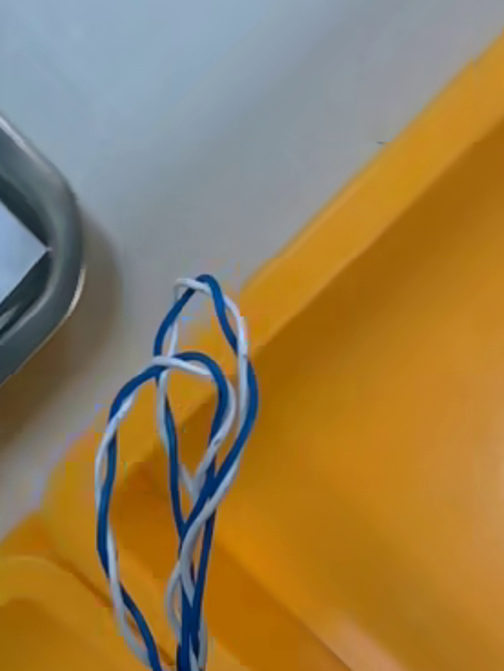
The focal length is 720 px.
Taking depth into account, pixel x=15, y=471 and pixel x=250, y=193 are 14.3 cm apart.
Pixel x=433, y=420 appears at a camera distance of 28.1 cm.
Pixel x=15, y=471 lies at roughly 27.9 cm from the camera.
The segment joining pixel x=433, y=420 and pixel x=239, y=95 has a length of 14.3 cm.
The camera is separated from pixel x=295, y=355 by 27.7 cm.
